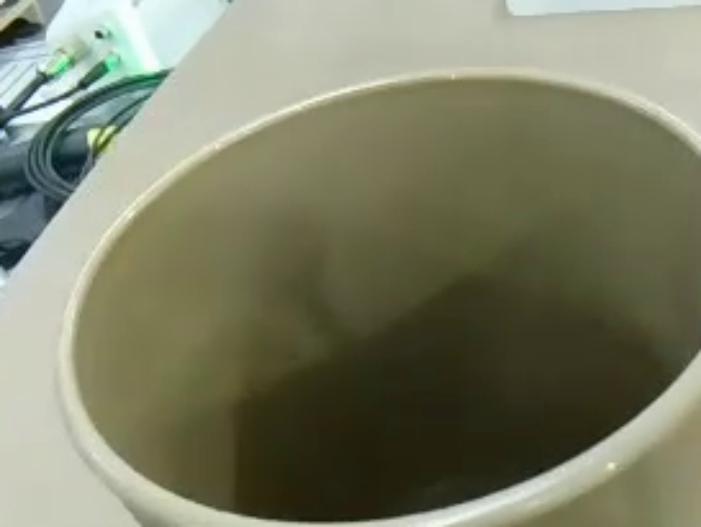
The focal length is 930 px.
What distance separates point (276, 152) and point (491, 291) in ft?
0.12

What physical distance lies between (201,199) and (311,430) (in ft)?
0.14

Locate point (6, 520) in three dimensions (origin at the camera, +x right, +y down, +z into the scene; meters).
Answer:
(-0.123, 0.089, 0.307)

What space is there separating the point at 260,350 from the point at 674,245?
0.194 feet

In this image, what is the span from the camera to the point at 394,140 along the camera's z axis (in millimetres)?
126

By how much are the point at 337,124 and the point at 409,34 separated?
422 millimetres

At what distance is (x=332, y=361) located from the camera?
140 mm

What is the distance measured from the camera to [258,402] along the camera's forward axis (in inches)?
5.30

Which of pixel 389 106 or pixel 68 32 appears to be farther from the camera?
pixel 68 32

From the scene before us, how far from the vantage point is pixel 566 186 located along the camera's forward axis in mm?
121

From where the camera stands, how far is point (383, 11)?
1.848ft

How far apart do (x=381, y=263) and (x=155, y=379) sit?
0.04 meters

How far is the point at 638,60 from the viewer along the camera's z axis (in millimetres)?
450

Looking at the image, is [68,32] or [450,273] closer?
[450,273]

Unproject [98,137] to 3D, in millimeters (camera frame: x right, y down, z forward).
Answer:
(-217, -109, 783)

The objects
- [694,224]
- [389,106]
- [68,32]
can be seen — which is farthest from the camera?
[68,32]

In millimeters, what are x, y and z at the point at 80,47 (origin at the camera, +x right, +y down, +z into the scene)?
(-260, -207, 860)

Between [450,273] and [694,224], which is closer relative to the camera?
[694,224]

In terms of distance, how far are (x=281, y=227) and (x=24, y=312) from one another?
0.31 meters

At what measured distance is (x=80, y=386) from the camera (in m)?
0.10

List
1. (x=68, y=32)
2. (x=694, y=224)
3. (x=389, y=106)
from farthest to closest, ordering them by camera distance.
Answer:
(x=68, y=32)
(x=389, y=106)
(x=694, y=224)

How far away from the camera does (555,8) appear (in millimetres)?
511

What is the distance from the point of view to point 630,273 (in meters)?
0.12
